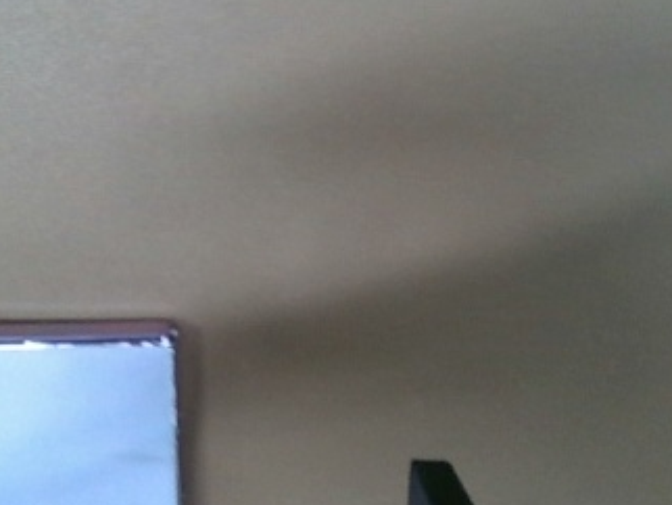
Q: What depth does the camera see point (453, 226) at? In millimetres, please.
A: 245 millimetres
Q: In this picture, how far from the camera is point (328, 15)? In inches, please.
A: 8.9 inches
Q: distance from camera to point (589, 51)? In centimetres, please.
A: 23.5 centimetres
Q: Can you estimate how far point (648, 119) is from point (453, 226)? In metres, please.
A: 0.062 metres
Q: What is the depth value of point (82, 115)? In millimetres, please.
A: 228 millimetres
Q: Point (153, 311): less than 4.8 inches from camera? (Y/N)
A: N
